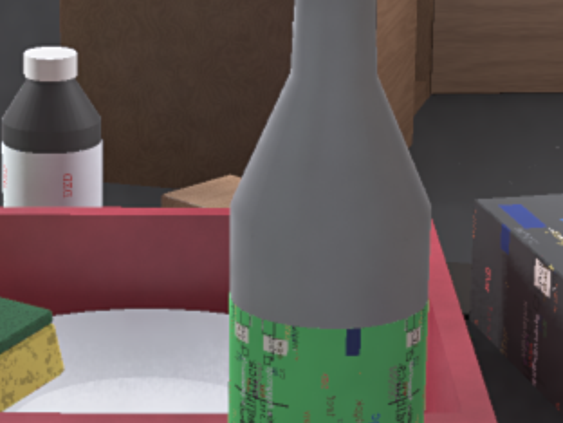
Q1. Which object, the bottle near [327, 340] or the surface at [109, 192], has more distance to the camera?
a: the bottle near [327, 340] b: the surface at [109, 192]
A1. b

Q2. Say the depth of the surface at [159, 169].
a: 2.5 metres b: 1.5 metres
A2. b

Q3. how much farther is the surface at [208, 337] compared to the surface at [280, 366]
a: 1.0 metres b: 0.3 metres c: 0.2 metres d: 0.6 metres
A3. b

